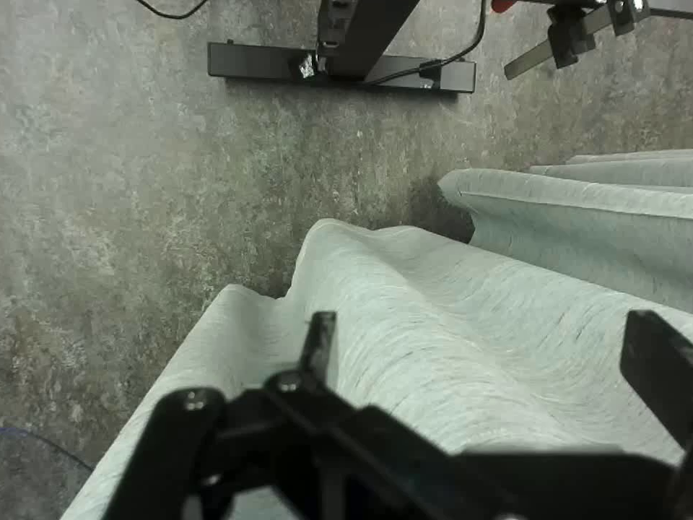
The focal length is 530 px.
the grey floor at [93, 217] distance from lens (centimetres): 121.3
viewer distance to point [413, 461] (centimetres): 8.5
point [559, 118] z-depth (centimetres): 130.1
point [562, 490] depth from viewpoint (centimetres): 8.5
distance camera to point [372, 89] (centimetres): 124.6
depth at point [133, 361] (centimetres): 126.0
